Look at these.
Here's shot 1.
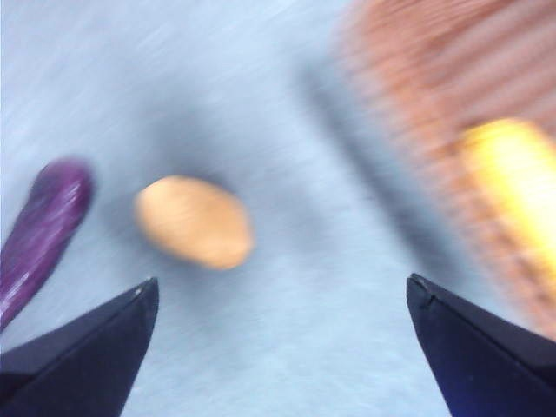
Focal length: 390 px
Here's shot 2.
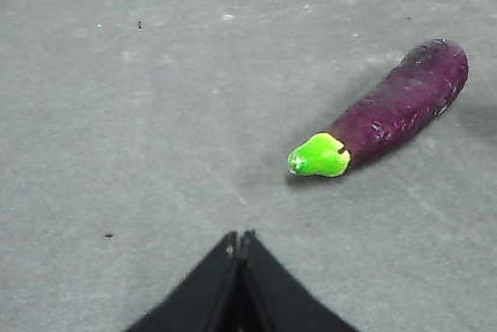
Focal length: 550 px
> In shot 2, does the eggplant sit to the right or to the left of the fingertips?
right
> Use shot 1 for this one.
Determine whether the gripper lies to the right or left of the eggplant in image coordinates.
right
